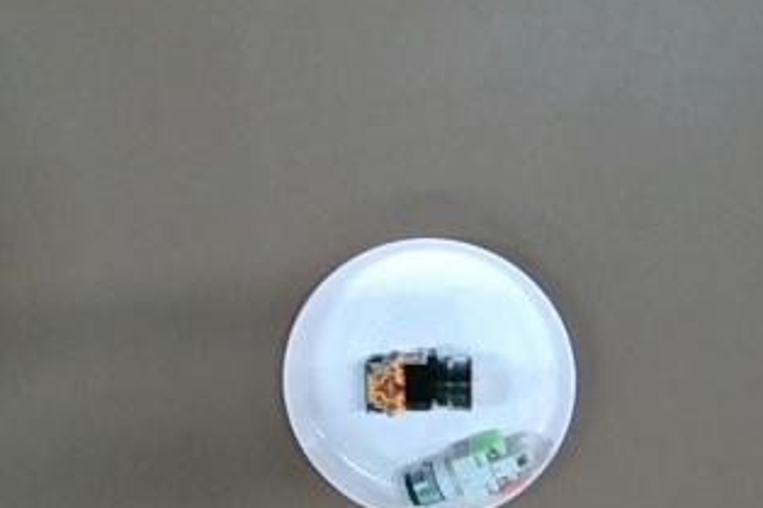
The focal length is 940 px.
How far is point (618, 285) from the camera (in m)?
0.596
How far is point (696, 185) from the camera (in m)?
0.582
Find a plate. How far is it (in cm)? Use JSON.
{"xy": [353, 309], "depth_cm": 59.7}
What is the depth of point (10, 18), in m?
0.576
